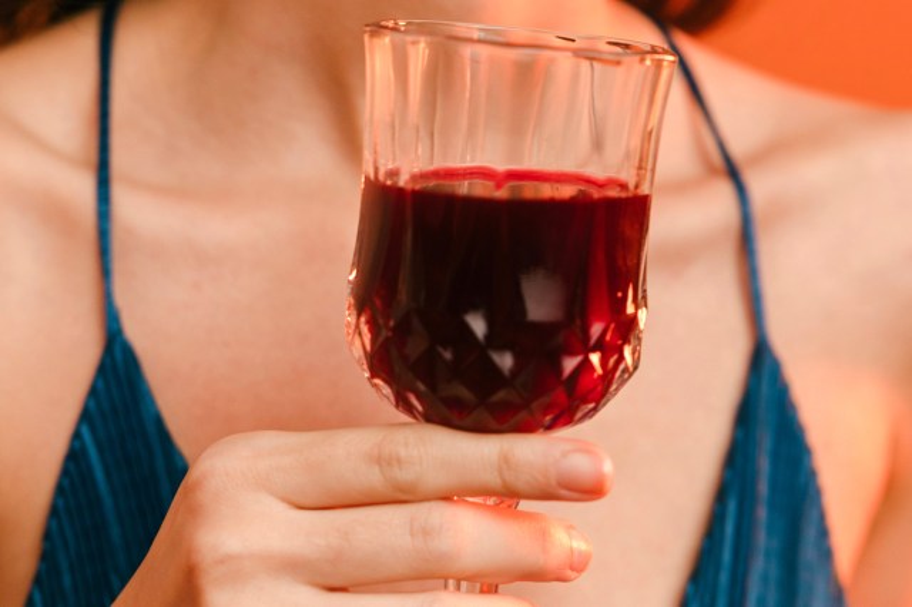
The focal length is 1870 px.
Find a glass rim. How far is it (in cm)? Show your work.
Position in the image: (529, 44)
Edge pixels: (366, 24), (674, 56)
Span in the image = √((674 - 366)² + (56 - 24)²) = 310 px
Physical span ≈ 7.0 cm
Distance from the camera = focal length × physical span / span in the image = 1870 × 7.0 / 310 = 42.2 cm
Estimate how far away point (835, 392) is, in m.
0.56
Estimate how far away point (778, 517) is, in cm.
54.7
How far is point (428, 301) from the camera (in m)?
0.40
